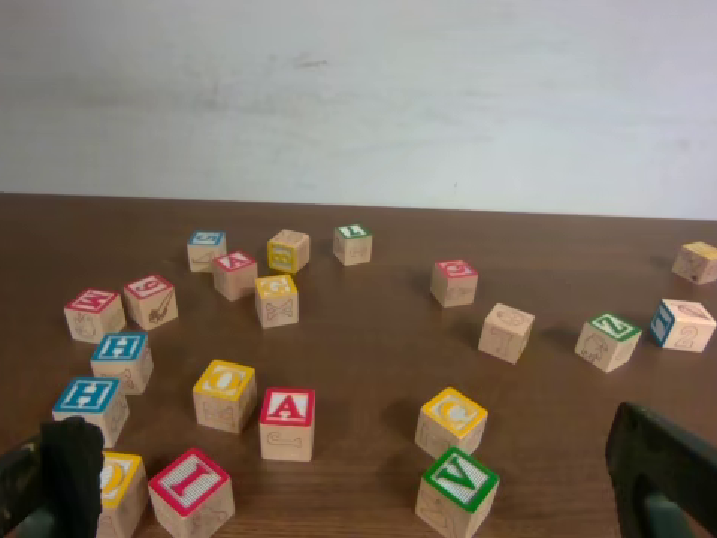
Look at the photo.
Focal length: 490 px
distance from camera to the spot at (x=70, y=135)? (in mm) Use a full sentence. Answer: The estimated depth of the spot at (x=70, y=135) from the camera is 575 millimetres.
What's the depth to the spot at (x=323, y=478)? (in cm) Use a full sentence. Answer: The depth of the spot at (x=323, y=478) is 28.1 centimetres.
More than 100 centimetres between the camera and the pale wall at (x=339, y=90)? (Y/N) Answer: N
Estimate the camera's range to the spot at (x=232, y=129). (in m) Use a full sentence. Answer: The distance from the camera to the spot at (x=232, y=129) is 0.577 metres.
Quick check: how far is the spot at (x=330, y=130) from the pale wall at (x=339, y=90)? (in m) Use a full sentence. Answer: As the crow flies, the spot at (x=330, y=130) to the pale wall at (x=339, y=90) is 0.048 metres.
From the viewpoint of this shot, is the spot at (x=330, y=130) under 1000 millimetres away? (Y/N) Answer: Y
